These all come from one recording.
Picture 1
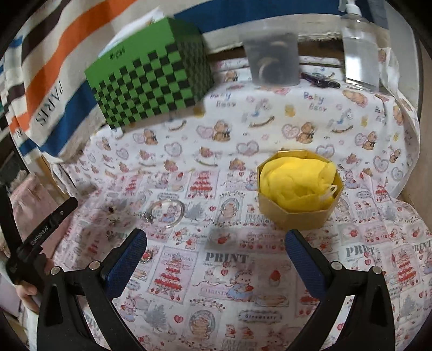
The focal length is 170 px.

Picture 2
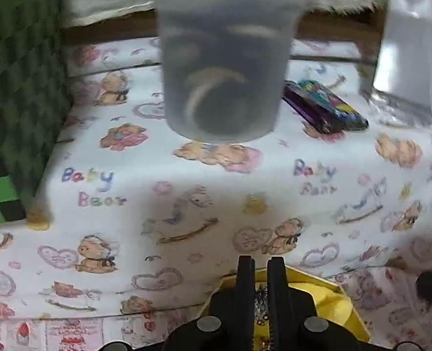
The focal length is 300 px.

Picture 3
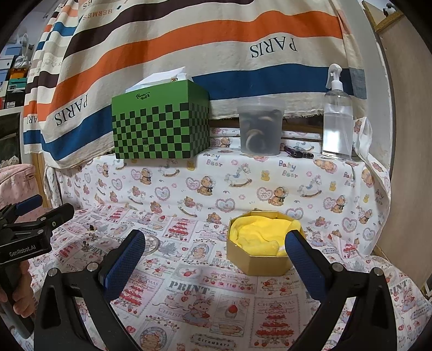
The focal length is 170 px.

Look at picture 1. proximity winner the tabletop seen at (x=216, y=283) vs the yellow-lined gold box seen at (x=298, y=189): The tabletop.
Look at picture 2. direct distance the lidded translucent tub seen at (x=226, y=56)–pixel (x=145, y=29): 116 millimeters.
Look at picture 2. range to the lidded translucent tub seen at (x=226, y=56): 151 millimeters.
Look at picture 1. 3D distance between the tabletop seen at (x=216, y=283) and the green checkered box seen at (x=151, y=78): 268 millimeters.
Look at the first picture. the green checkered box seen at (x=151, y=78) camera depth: 177 millimeters.
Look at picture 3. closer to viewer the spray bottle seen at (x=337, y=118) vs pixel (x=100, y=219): The spray bottle seen at (x=337, y=118).
